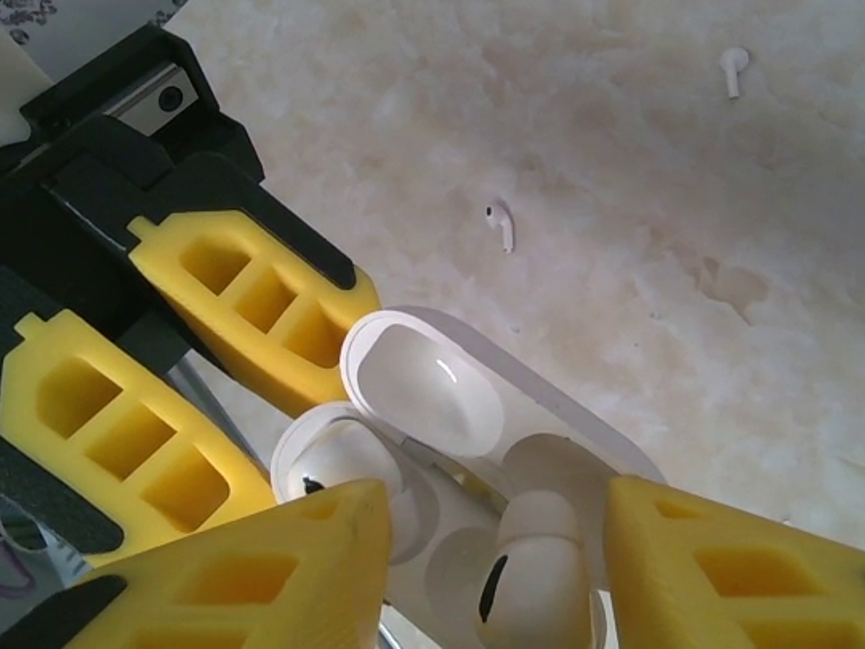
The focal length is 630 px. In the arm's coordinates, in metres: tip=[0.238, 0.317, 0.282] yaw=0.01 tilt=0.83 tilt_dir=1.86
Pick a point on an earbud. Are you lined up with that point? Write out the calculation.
Earbud: pixel (534, 601)
Spot straight below the gripper: (497, 509)
Error right in the picture ≈ 0.008 m
Error up in the picture ≈ -0.011 m
Picture right, in the arm's axes = (cos(yaw), sin(yaw)) = (cos(0.01), sin(0.01)) = (1.000, 0.010)
Picture up, in the arm's axes = (-sin(yaw), cos(yaw)) = (-0.010, 1.000)
Move = error right × picture right + error up × picture up = 0.008 × (1.000, 0.010) + (-0.011) × (-0.010, 1.000) = (0.008, -0.011) m
Goal = tip + move = (0.238, 0.317) + (0.008, -0.011) = (0.246, 0.306) m
Distance to move = √(0.008² + (-0.011)²) = 0.014 m
Lined up (within 0.02 m)? 0.014 < 0.02, so yes
